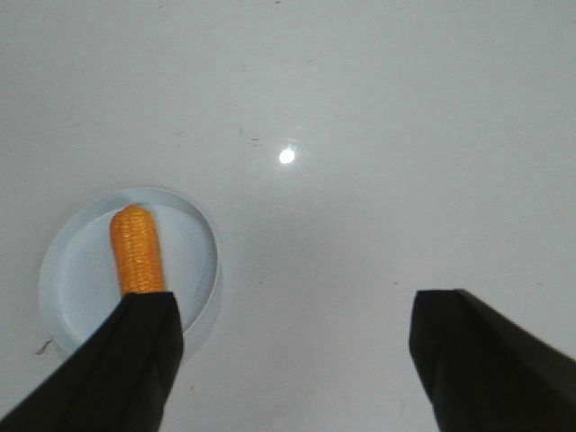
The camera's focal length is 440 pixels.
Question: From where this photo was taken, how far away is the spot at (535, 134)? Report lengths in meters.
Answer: 0.52 m.

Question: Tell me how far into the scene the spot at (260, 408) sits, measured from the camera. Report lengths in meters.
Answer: 0.42 m.

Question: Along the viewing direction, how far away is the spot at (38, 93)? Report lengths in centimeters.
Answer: 57 cm.

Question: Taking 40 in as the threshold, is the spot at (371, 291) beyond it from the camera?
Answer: No.

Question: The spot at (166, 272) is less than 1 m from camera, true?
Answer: Yes.

